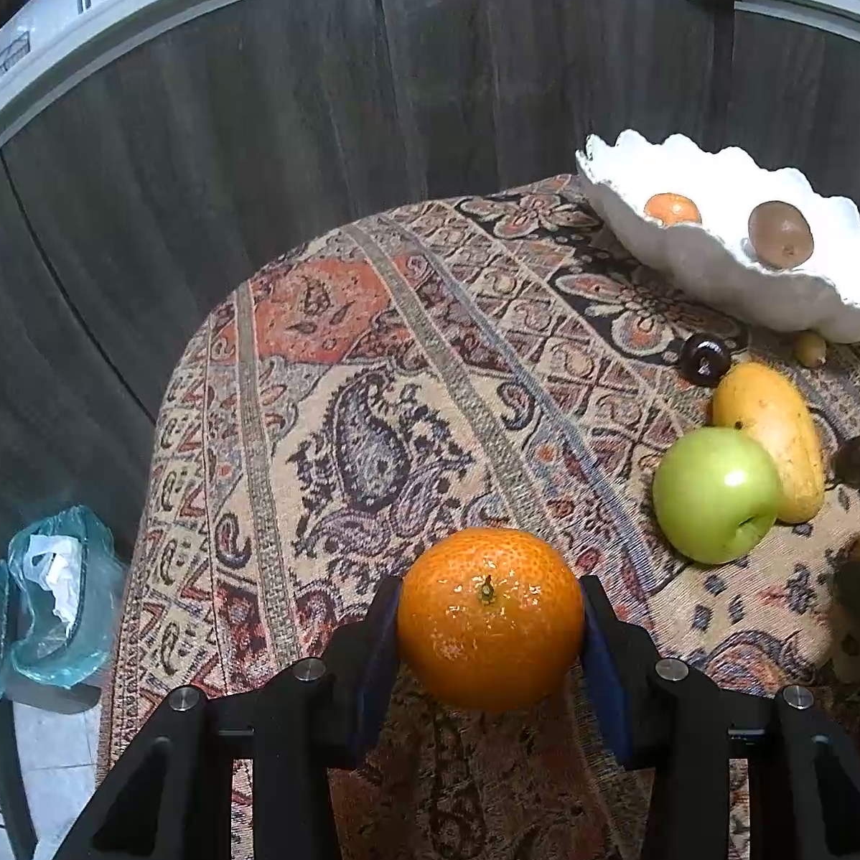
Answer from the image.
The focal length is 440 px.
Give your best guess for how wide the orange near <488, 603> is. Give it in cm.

4.2 centimeters

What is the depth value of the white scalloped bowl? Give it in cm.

25.0 centimeters

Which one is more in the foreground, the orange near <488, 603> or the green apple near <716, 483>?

the orange

